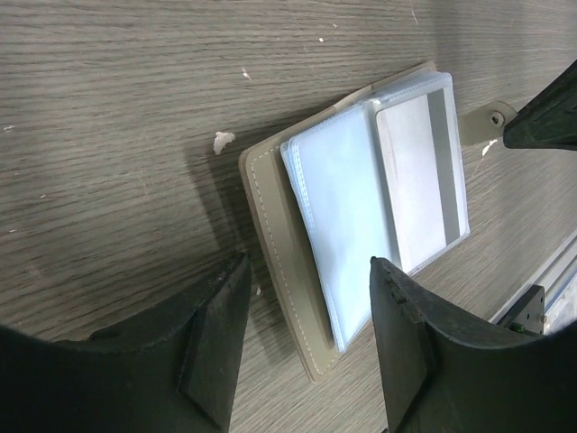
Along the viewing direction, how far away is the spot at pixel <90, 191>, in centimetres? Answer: 11.9 centimetres
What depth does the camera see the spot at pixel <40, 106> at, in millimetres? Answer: 109 millimetres
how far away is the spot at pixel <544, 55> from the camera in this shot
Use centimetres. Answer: 34.6 centimetres
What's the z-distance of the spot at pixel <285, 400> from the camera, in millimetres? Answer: 180 millimetres
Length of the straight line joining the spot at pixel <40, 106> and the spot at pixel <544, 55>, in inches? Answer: 15.9 inches
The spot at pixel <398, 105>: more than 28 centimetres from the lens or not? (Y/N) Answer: N
